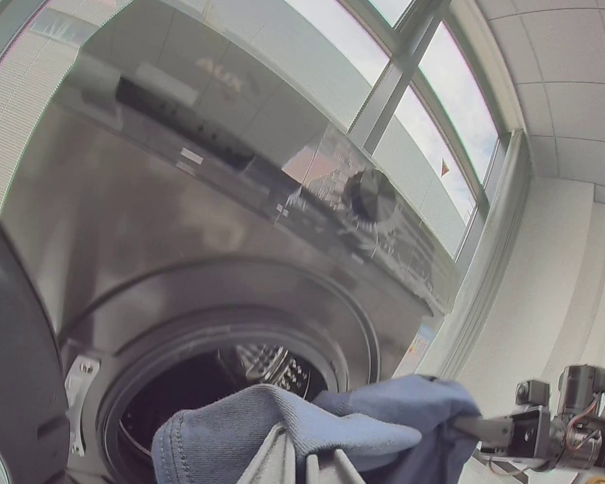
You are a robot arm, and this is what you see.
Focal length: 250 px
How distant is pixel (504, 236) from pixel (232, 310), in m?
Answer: About 2.404 m.
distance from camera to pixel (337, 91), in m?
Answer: About 1.125 m.
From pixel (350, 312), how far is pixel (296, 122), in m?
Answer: About 0.212 m.
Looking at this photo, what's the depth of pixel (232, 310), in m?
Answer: About 0.225 m.
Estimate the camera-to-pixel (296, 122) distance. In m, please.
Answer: About 0.218 m.
